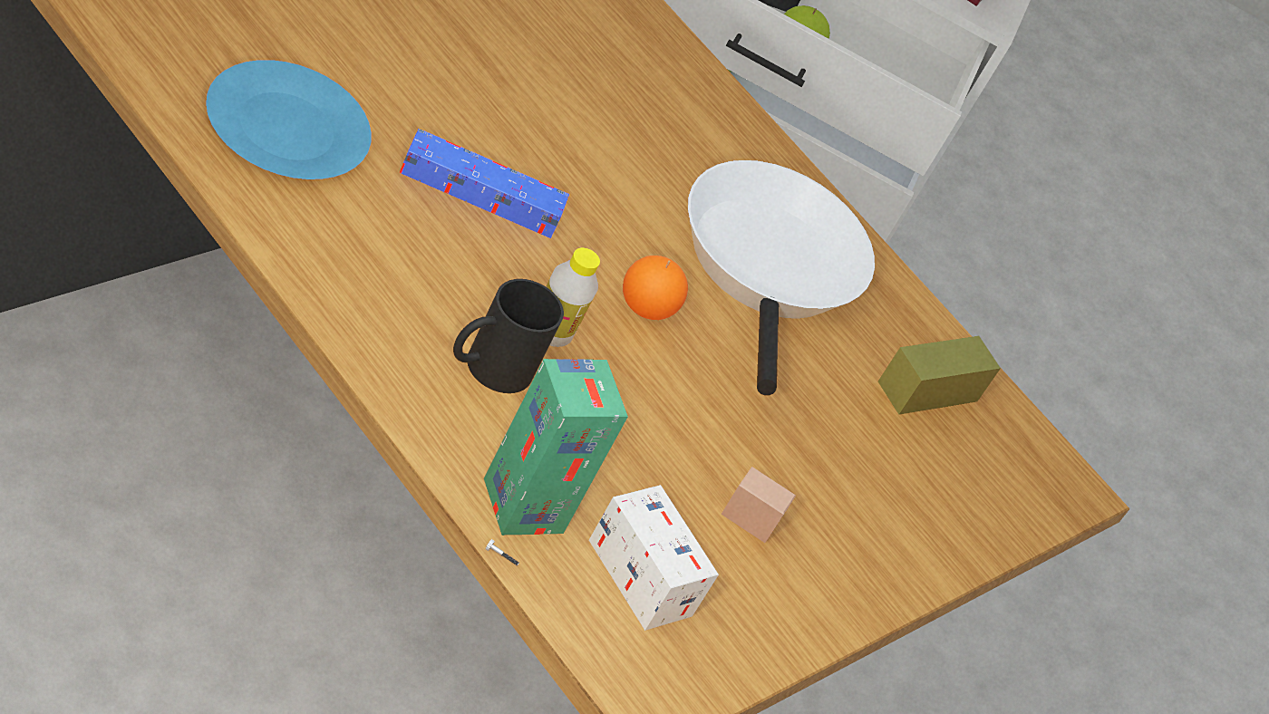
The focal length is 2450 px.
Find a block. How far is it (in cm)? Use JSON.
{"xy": [758, 505], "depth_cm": 259.2}
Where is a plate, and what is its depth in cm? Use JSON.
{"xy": [288, 120], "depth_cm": 278.7}
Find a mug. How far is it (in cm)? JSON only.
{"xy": [511, 336], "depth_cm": 256.8}
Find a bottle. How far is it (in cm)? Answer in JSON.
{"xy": [574, 292], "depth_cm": 264.5}
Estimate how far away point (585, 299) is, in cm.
265.4
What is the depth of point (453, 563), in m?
3.625
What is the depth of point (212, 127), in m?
2.740
